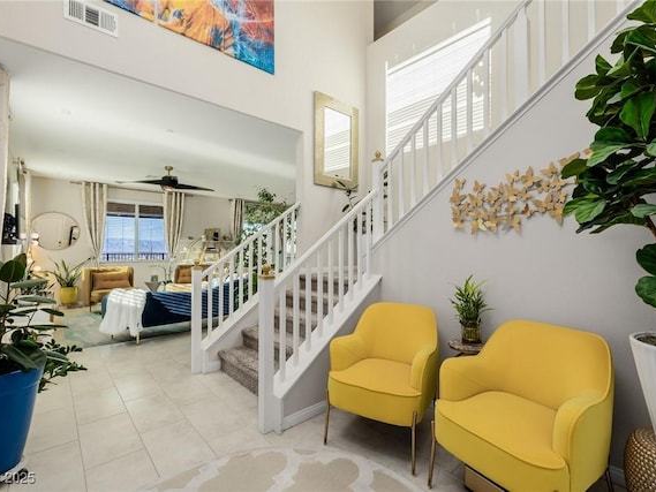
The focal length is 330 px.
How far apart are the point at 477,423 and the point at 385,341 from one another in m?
0.98

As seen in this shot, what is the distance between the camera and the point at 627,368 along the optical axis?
176 cm

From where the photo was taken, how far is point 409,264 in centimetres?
275

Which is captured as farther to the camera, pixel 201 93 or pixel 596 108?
pixel 201 93

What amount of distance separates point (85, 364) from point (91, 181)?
18.2 feet

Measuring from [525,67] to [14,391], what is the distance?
11.9 ft

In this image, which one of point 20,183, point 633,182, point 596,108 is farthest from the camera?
point 20,183

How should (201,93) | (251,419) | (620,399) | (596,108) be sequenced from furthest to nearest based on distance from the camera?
(201,93), (251,419), (620,399), (596,108)

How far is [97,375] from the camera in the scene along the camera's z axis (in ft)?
10.9

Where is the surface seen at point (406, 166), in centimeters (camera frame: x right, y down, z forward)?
(108, -108, 441)

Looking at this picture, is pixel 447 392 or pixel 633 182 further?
pixel 447 392

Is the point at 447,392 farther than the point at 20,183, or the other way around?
the point at 20,183

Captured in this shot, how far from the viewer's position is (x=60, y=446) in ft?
7.02

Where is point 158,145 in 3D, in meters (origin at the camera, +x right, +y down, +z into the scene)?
(-2.49, -1.48, 4.90)

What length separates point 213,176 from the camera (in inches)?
274

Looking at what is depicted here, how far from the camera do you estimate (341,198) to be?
449 centimetres

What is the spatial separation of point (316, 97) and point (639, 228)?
11.6 ft

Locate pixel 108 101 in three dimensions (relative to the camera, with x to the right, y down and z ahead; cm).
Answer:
(-224, -148, 344)

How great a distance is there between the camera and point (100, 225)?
7710 millimetres

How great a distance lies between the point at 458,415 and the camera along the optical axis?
160cm

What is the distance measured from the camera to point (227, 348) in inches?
138

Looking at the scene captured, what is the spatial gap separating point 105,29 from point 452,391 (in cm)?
379

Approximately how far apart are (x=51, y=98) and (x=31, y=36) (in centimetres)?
114
